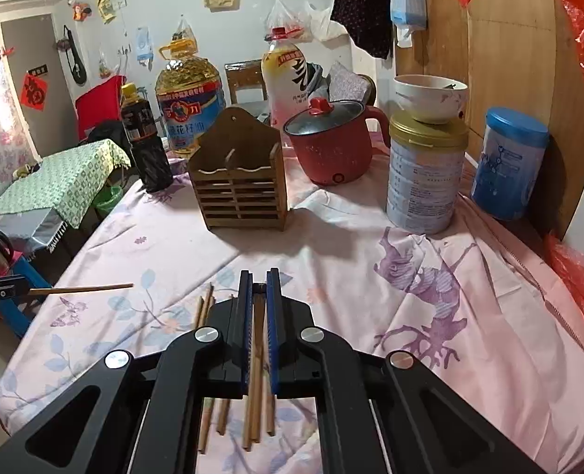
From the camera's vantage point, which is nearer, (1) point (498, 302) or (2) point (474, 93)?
(1) point (498, 302)

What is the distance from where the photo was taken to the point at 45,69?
1.72 metres

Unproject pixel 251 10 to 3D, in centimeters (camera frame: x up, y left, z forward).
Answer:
(195.3, 30.0, 190.2)

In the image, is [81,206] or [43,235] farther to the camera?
[81,206]

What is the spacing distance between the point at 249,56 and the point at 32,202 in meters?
2.15

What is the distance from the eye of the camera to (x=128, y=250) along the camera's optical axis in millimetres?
470

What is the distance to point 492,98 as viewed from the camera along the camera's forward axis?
491 millimetres

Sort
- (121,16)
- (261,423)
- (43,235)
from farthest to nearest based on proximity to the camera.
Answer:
(121,16) > (43,235) > (261,423)

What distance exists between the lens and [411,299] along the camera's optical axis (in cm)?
35.2

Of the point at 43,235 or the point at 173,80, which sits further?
the point at 43,235

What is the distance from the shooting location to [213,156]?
46.1cm

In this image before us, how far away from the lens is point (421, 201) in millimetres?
408

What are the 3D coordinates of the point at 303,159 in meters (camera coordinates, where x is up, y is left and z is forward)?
(0.150, -0.024, 0.544)

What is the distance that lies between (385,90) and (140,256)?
4.694ft

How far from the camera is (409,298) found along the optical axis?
1.159 feet

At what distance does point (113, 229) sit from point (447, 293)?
2.009 feet

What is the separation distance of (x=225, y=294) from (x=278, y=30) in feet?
1.85

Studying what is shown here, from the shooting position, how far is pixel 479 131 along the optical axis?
23.26 inches

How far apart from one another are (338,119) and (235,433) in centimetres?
49.4

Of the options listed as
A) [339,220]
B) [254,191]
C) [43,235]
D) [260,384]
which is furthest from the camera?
[43,235]

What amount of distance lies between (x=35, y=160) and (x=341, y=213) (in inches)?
106.36

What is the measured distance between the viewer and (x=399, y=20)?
0.73 meters

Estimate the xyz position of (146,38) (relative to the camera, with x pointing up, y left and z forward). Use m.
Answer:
(1.882, 1.365, 1.997)
